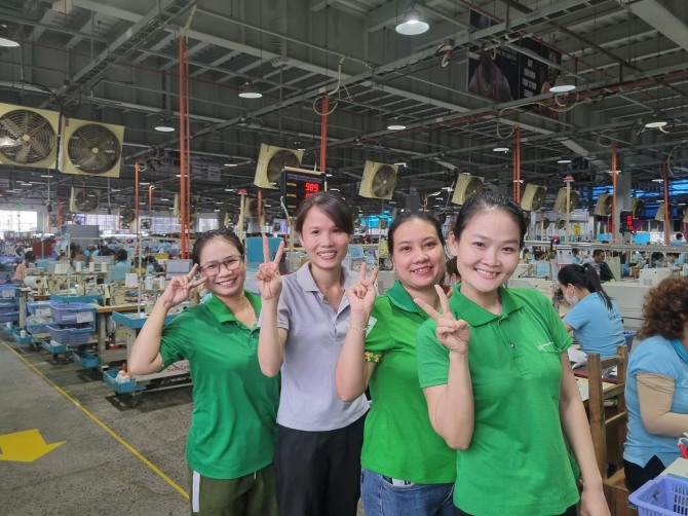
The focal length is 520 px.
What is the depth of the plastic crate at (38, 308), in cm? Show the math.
Edge pixels: (27, 309), (50, 309)
Physical size ≈ 32.6 cm
Apparent size = 50 − 27 = 23 px
Distance from the camera = focal length × physical size ÷ apparent size = 520 × 32.6 ÷ 23 = 737.0 cm
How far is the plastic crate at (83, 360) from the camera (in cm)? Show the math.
Edge pixels: (73, 359), (98, 359)
Physical size ≈ 32.7 cm
Apparent size = 98 − 73 = 25 px
Distance from the camera = focal length × physical size ÷ apparent size = 520 × 32.7 ÷ 25 = 680.2 cm
